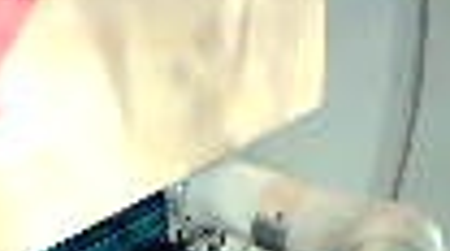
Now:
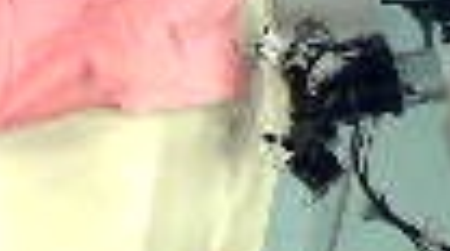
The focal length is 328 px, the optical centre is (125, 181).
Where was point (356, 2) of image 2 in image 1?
out of view
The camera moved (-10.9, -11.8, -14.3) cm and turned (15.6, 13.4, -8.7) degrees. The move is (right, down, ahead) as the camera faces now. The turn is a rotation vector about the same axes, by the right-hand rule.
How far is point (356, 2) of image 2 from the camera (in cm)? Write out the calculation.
In image 1: out of view, so can't triangulate
Depth ~ 48.1 cm
